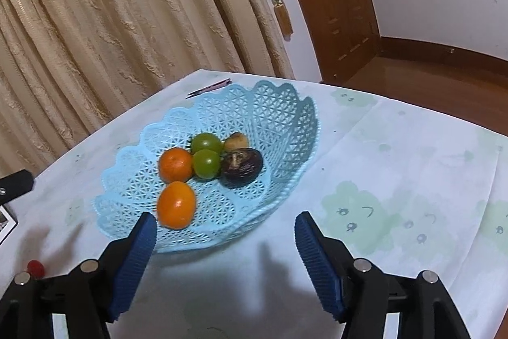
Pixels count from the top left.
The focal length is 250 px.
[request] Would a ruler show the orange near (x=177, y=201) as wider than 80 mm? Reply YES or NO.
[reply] NO
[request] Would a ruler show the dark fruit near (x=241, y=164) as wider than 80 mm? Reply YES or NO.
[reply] NO
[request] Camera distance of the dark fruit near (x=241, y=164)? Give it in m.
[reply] 0.215 m
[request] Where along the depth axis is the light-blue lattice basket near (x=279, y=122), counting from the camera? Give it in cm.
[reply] 24.3 cm
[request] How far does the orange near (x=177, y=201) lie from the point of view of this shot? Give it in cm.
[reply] 19.8 cm
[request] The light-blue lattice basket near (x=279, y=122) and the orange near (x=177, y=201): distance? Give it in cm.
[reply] 12.4 cm
